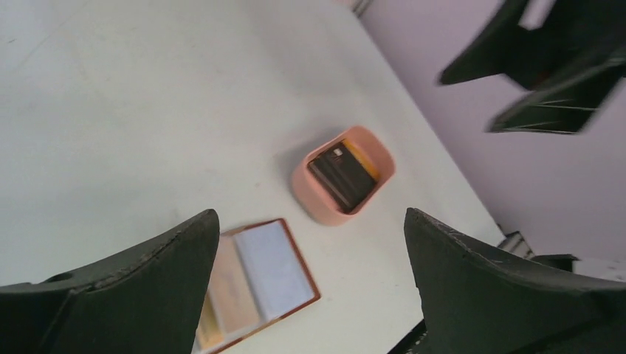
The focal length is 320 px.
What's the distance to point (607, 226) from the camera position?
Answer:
61.5 cm
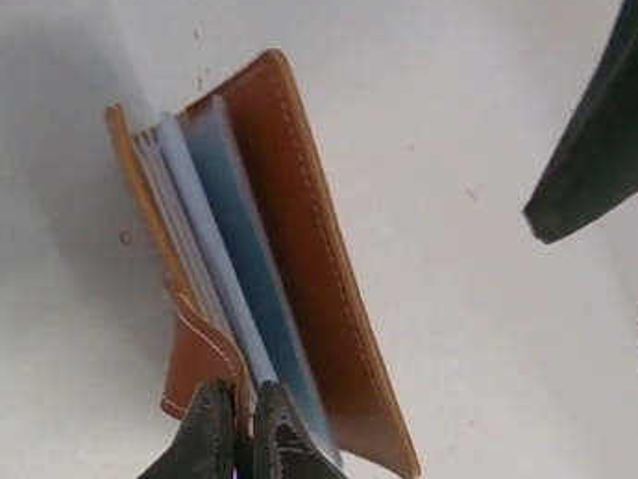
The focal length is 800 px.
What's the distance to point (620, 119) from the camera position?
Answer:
18.3 cm
